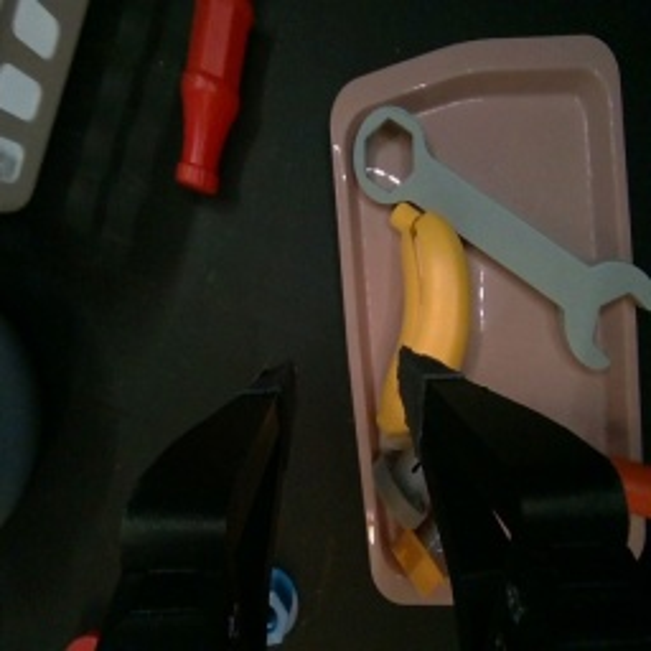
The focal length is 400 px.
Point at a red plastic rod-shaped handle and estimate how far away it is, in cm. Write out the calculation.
Pixel: (219, 92)
Edge pixels: (182, 90), (237, 99)
Size in the image = √((237 - 182)² + (99 - 90)²) = 56 px
True size ≈ 2.7 cm
Depth = focal length · true size / size in the image = 400 · 2.7 / 56 = 19.3 cm
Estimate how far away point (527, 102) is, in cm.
21.0
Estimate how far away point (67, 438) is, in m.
0.24
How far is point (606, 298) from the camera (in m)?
0.20
